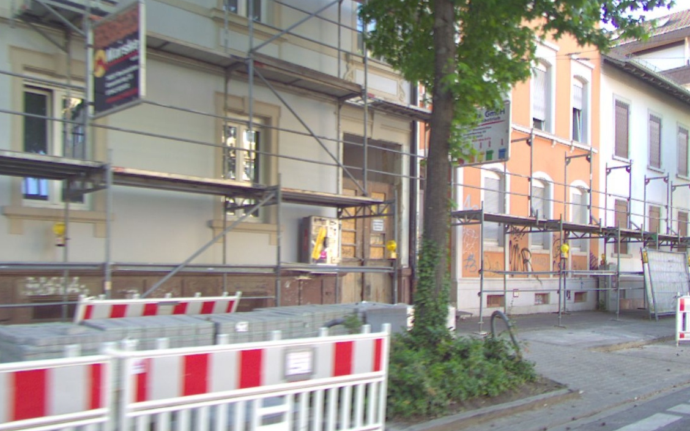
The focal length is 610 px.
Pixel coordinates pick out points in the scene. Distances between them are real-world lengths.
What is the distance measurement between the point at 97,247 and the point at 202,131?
2.60 metres

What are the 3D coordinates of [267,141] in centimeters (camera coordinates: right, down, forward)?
(-144, -131, 1125)

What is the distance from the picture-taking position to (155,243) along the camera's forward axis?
31.2ft

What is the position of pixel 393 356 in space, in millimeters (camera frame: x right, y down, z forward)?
(526, 1467, 6530)

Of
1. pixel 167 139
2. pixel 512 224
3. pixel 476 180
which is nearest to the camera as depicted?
pixel 167 139

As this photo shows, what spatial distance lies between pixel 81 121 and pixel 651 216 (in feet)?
66.1

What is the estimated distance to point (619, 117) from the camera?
21.3m

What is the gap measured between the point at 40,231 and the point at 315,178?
5.18 metres

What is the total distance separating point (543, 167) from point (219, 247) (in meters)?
10.8

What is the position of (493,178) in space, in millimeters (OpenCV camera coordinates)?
(3880, -922, 16316)

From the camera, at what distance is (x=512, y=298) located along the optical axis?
637 inches

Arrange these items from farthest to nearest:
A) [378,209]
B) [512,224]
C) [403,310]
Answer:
[512,224]
[378,209]
[403,310]

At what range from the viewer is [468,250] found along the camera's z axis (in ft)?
49.6

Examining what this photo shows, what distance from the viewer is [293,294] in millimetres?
11293

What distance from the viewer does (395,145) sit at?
45.6ft

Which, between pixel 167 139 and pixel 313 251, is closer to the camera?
pixel 167 139

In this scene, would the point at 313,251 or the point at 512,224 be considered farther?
the point at 512,224

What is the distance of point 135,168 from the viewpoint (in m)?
7.70

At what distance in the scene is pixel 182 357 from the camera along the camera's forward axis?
6.31 m

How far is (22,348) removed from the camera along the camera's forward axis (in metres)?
4.88

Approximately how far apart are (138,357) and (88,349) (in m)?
0.88

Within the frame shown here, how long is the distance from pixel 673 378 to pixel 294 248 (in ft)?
21.1

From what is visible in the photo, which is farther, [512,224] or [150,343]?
[512,224]
